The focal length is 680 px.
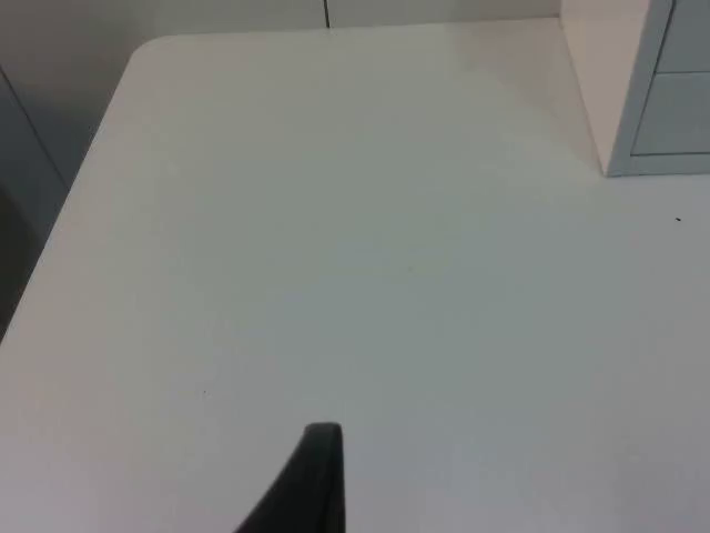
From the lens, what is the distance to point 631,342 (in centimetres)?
46.6

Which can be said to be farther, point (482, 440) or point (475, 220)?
point (475, 220)

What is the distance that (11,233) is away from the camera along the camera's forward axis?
1.082 m

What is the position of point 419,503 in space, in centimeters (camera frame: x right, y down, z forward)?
(3.6, 13.3, 40.5)

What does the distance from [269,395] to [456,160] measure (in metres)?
0.275

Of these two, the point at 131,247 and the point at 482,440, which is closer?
the point at 482,440

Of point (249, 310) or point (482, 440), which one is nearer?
point (482, 440)

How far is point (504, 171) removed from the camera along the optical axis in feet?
1.932

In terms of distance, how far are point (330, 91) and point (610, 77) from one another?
271 millimetres

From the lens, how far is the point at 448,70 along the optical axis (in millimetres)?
695

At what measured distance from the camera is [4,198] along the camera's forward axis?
40.38 inches

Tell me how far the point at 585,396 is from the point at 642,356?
0.171ft

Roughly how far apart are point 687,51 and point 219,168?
389 mm

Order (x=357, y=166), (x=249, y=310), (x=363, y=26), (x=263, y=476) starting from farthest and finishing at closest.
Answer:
1. (x=363, y=26)
2. (x=357, y=166)
3. (x=249, y=310)
4. (x=263, y=476)

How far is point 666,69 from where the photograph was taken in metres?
0.491

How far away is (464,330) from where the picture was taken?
0.484 m

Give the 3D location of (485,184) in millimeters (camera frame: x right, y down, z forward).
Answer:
(107, -80, 580)

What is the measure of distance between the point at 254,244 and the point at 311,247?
4.7 centimetres

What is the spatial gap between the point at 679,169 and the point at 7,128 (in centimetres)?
82.4

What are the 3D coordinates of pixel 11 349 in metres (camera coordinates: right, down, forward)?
(-0.256, 0.052, 0.506)

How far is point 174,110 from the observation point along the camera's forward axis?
2.254 ft

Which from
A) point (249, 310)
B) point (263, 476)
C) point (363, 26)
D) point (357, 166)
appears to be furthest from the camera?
point (363, 26)

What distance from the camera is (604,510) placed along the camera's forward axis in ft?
1.295
